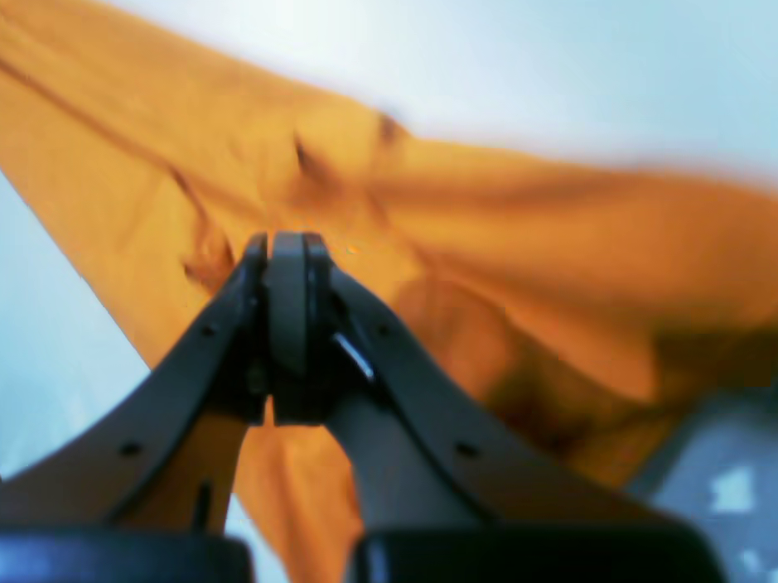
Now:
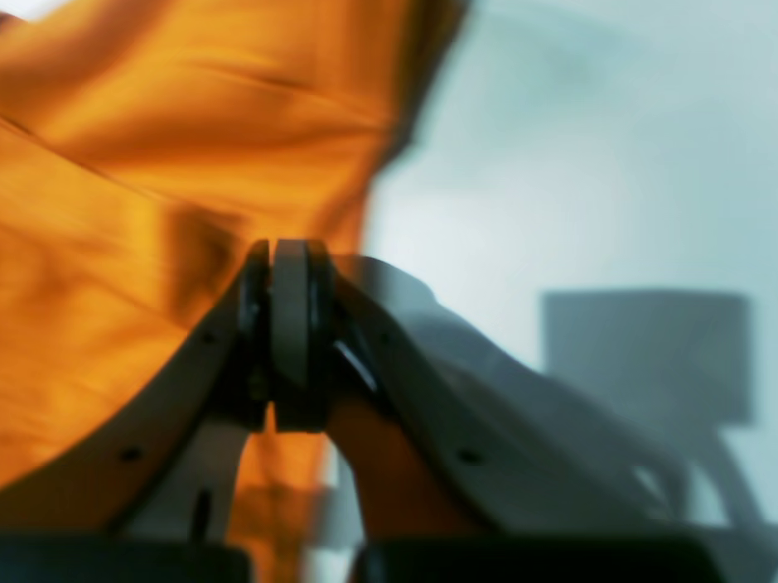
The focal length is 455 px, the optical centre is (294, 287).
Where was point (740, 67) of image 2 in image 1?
out of view
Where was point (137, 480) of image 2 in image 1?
on the gripper
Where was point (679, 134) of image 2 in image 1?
out of view
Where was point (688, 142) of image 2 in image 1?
out of view
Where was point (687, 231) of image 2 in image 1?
out of view
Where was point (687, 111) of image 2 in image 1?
out of view
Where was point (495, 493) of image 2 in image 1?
on the gripper
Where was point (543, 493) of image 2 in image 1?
on the gripper
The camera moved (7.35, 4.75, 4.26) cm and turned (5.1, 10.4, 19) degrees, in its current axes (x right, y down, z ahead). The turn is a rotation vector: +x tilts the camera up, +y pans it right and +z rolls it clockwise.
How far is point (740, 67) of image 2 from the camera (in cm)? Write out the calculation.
In image 1: out of view, so can't triangulate
Depth ≈ 11.4 cm
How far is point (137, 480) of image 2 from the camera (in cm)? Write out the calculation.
In image 1: it moves with the camera, so can't triangulate
Depth ≈ 5.5 cm
